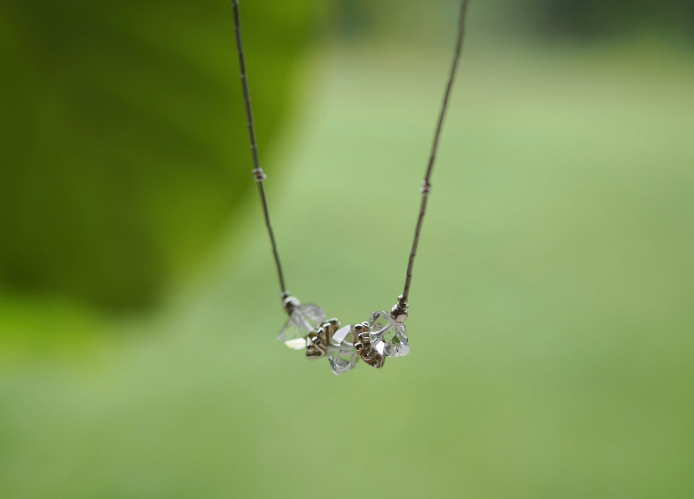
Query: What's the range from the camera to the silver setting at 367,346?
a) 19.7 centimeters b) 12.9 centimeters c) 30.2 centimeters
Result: a
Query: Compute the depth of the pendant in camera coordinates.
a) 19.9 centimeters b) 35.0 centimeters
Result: a
